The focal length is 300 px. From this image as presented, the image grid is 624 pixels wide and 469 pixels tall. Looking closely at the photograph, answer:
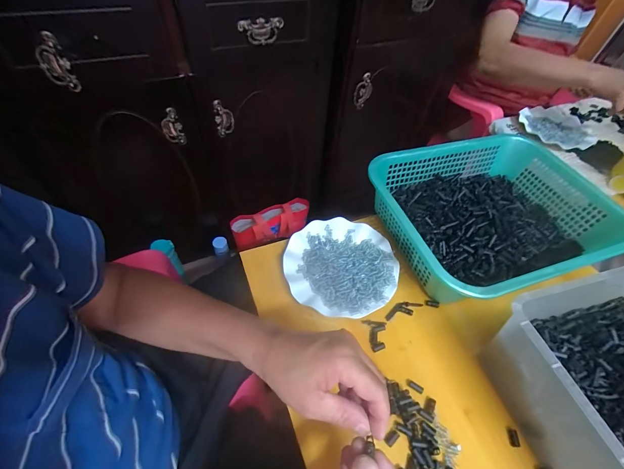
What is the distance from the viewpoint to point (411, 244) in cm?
48.0

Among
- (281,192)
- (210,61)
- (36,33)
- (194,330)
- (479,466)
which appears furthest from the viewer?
(281,192)

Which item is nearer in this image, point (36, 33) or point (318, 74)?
point (36, 33)

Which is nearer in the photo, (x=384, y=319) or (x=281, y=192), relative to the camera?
(x=384, y=319)

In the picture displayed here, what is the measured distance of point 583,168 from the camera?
727mm

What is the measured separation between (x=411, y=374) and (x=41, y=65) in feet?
2.39

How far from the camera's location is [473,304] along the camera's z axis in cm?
47.6

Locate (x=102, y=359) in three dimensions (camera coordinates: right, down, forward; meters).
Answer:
(-0.232, 0.138, 0.331)

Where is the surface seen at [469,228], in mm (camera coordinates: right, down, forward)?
(269, -10, 512)

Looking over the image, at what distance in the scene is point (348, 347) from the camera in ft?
0.86

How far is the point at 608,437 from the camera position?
10.07 inches

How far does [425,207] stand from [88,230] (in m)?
0.49

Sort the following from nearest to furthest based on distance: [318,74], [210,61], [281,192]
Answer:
[210,61]
[318,74]
[281,192]

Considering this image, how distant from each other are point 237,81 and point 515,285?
632mm

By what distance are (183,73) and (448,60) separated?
2.245 feet

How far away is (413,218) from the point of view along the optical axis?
1.702 feet

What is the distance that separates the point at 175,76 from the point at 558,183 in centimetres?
77.7

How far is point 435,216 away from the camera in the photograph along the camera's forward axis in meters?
0.53

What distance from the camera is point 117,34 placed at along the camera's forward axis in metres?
0.50

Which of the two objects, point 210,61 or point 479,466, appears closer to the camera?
point 479,466

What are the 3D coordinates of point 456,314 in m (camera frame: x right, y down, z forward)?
(0.227, 0.125, 0.468)

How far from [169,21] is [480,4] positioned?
71.0 cm

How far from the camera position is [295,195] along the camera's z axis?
97.5cm
